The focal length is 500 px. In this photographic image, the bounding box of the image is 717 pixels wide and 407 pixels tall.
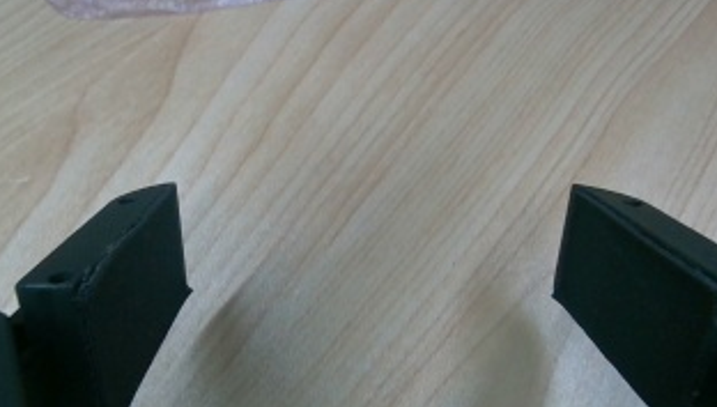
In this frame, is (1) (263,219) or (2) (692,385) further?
(1) (263,219)

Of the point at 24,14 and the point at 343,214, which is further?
the point at 24,14

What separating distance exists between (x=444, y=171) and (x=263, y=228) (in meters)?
0.048

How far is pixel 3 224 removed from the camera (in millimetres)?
118

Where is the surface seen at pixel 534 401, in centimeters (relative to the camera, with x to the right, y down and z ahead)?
(3.6, 4.1, 10.4)

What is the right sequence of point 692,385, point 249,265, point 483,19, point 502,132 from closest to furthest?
point 692,385 < point 249,265 < point 502,132 < point 483,19

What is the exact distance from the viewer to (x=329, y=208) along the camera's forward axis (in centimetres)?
12.3

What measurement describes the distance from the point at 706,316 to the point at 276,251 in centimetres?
8.2

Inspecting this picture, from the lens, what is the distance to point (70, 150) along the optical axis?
0.129 meters

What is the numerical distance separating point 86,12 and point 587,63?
6.09 inches

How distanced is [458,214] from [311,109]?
0.049 m

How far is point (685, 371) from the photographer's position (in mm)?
70

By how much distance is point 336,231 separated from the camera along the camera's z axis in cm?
12.1

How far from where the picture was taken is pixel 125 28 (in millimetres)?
151

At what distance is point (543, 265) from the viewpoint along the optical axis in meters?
0.118

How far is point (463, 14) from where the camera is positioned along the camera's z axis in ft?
0.516

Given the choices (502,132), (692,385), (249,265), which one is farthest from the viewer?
(502,132)

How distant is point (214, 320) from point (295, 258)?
23 mm

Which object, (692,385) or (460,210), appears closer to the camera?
(692,385)

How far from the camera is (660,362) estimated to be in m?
0.074

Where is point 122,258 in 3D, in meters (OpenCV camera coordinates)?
(-0.034, 0.008, 0.071)

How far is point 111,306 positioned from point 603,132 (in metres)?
0.126

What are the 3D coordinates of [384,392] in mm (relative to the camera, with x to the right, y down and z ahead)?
(5, 39, 103)
